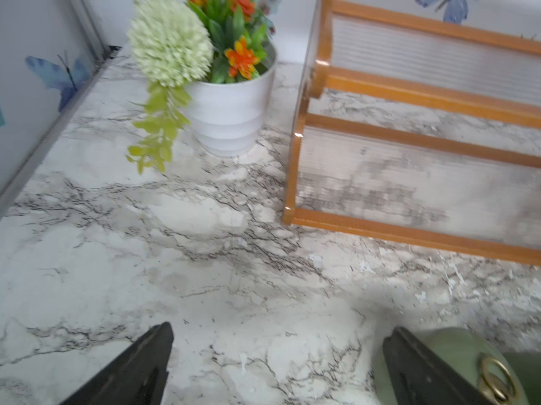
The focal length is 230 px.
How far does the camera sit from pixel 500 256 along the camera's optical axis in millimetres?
265

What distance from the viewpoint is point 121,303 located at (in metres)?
0.226

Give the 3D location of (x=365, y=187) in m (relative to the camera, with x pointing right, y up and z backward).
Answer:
(0.136, 0.019, -0.321)

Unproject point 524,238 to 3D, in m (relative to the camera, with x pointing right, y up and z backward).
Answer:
(0.352, -0.047, -0.304)

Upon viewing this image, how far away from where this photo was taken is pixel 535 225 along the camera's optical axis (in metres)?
0.317

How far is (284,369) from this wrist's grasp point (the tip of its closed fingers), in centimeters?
14.9

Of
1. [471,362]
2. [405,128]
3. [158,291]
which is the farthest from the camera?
[405,128]

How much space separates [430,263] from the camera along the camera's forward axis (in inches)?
10.86

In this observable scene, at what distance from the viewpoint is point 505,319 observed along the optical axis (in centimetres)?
24.9

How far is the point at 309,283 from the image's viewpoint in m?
0.251

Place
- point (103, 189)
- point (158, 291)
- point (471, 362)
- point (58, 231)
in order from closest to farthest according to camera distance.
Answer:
1. point (471, 362)
2. point (158, 291)
3. point (58, 231)
4. point (103, 189)

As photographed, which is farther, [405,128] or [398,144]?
[405,128]

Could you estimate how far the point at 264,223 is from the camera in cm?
28.3

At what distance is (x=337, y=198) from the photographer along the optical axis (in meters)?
0.309

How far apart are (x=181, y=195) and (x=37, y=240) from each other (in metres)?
0.151

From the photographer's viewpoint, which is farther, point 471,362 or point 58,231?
point 58,231

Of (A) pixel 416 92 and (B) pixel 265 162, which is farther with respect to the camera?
(B) pixel 265 162

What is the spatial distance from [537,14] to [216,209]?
24.52 inches

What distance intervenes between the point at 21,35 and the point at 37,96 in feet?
0.242

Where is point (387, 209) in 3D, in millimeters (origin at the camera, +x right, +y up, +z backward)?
(161, -10, -306)

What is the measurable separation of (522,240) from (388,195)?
0.618 feet

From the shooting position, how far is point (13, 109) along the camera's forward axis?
33.6 centimetres

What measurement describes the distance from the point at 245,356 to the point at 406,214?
0.259 m

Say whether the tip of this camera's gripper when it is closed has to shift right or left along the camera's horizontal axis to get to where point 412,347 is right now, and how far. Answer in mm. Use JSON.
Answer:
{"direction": "right", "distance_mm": 46}

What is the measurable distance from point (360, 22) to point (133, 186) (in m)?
0.315

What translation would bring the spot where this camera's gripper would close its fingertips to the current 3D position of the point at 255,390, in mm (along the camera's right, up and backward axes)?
(-16, -105, -105)

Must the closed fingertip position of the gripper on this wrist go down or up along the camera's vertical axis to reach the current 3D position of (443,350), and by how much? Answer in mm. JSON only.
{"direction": "down", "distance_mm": 45}
